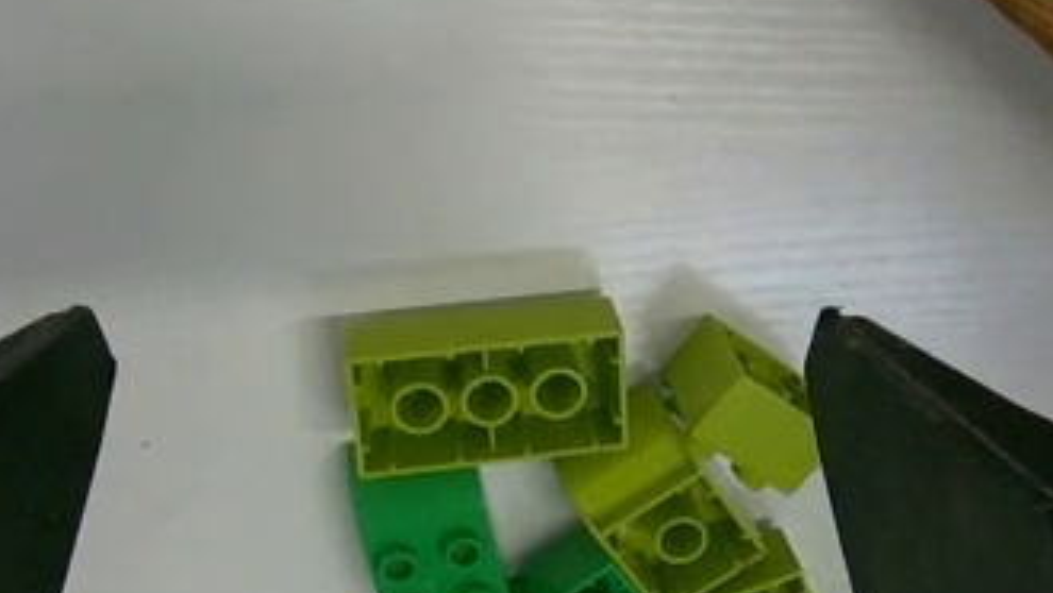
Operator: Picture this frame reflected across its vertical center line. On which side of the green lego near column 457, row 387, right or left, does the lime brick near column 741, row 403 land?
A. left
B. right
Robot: A.
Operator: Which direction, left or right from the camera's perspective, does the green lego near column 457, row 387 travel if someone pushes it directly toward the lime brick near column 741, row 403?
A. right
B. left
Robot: A.
